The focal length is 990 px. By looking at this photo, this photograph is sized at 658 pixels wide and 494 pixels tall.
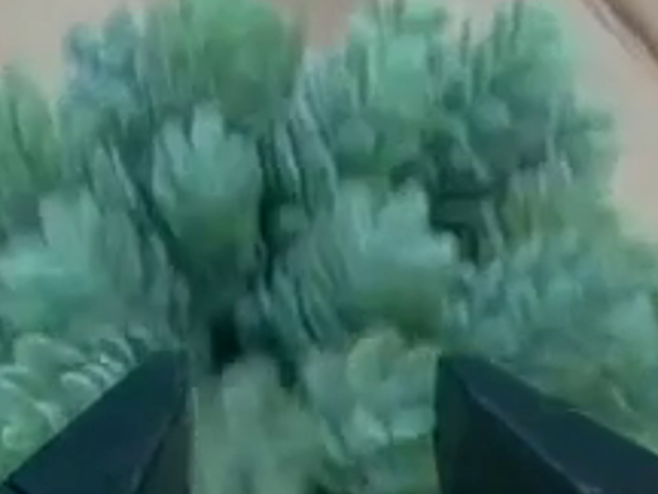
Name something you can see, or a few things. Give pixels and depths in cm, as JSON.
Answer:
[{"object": "foliage", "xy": [248, 230], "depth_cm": 13.3}]

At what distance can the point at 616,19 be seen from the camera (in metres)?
0.235

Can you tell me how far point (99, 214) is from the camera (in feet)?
0.423

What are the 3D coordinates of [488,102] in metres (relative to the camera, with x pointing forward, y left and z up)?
(0.140, -0.022, 0.020)

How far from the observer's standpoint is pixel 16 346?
122mm

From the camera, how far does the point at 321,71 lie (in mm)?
137

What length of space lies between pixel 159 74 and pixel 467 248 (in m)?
0.050

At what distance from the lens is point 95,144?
0.136m

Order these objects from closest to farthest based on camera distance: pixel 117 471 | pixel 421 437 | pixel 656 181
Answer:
pixel 117 471 < pixel 421 437 < pixel 656 181

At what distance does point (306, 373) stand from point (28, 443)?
0.035 m

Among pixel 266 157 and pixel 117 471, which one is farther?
pixel 266 157

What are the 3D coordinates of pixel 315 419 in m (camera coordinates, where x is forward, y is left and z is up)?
(0.124, 0.002, -0.021)

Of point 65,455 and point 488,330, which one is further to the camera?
point 488,330

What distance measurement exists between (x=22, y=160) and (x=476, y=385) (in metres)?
0.072

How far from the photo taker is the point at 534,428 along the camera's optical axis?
87mm

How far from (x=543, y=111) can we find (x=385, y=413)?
49 mm

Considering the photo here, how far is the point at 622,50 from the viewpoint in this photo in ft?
0.771

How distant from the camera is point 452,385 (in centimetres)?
10.3
